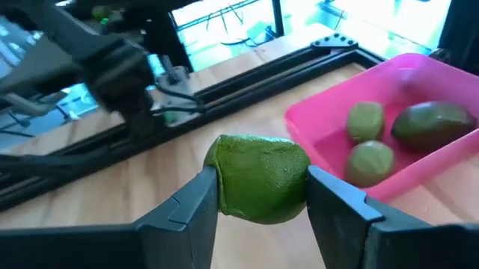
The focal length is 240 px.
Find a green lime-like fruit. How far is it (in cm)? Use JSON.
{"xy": [257, 178], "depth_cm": 9.7}
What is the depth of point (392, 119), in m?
0.31
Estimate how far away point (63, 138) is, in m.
0.49
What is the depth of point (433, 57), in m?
0.33
